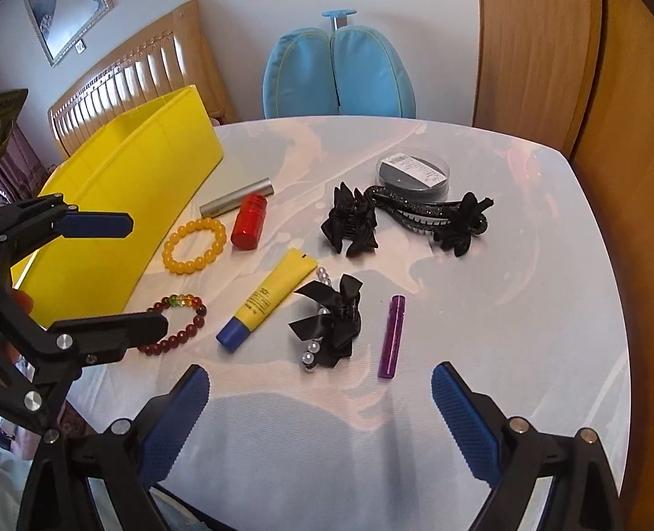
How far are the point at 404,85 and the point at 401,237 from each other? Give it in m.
0.608 m
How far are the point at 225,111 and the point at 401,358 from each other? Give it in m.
1.298 m
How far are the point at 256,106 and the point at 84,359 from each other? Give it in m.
1.359 m
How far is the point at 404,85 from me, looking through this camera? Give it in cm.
62.3 cm
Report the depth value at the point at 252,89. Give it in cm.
108.2 cm
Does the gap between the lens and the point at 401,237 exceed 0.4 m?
No
